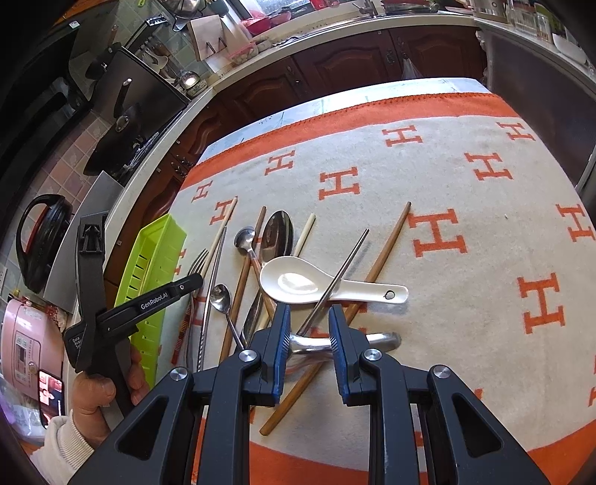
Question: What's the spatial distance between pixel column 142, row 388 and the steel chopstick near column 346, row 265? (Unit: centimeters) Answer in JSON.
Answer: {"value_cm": 22.3}

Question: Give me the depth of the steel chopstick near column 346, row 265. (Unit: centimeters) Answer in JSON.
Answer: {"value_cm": 18.3}

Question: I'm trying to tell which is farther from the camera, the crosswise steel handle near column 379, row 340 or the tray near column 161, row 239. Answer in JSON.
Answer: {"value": "tray"}

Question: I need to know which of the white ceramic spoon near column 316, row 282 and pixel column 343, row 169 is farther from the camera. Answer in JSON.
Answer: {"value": "pixel column 343, row 169"}

